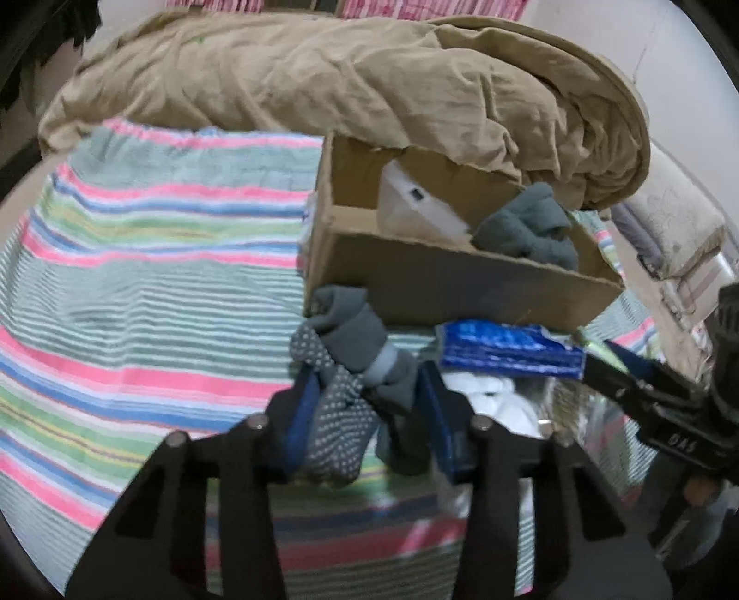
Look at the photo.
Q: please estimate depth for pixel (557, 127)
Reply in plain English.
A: From where the picture was taken, pixel (557, 127) is about 31.5 centimeters away.
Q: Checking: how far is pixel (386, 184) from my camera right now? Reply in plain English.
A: The range from the camera to pixel (386, 184) is 15.3 centimeters.
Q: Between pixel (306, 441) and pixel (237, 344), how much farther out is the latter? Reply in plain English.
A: Along the optical axis, pixel (237, 344) is offset behind pixel (306, 441) by 4.1 centimeters.
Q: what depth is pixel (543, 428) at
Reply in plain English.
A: The camera is separated from pixel (543, 428) by 11.8 centimeters.
